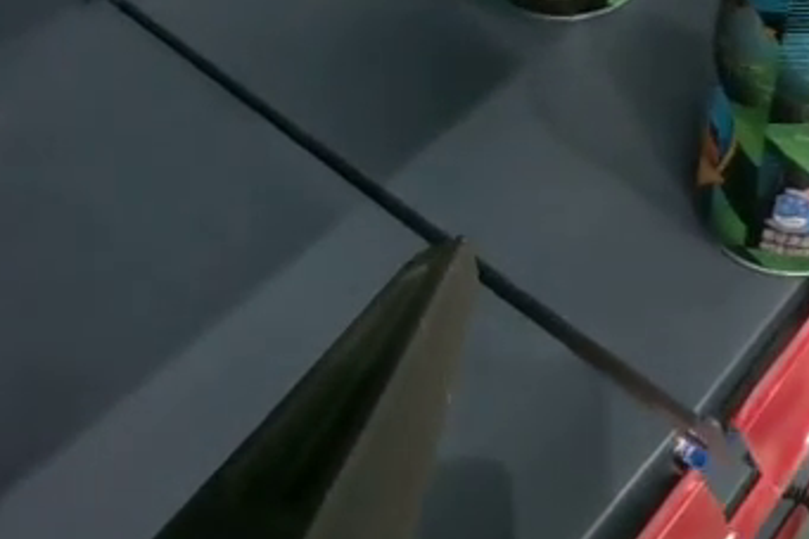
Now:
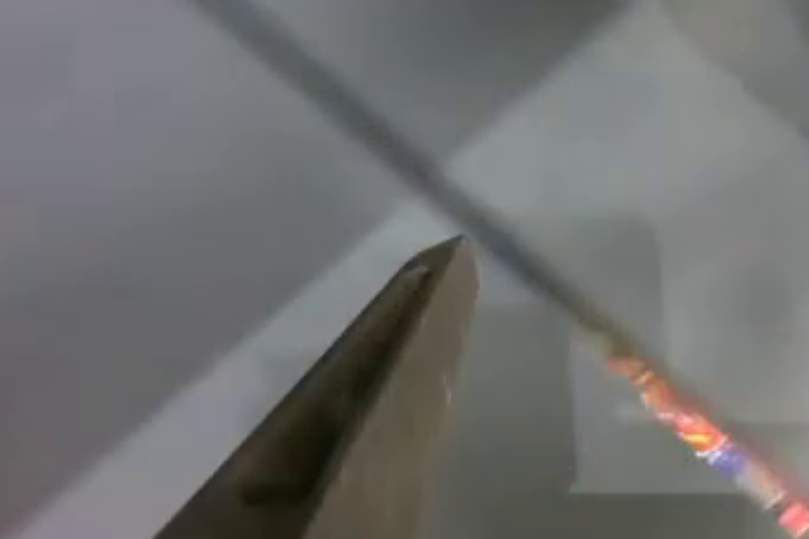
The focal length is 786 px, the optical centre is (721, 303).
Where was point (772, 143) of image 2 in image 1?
[612, 200]
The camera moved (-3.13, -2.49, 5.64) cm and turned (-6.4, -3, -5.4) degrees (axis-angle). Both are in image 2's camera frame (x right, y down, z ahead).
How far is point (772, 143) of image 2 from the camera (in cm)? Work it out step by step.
Match in image 1: (612, 200)
Lens distortion: small
Without the rotation = (612, 200) rotated by (6.4, 3, 5.4) degrees = (666, 102)
Shift in x = 666 - 772 = -106 px
Pixels from centre = 666 - 721 = -55 px
Depth = (focal length * move right - pixels from centre * move ahead) / shift = (786 * (-3.13) - (-55) * 5.64) / (-106) = (-2460.18 - (-310.2)) / (-106) = -2149.98 / (-106) = 20.3 cm
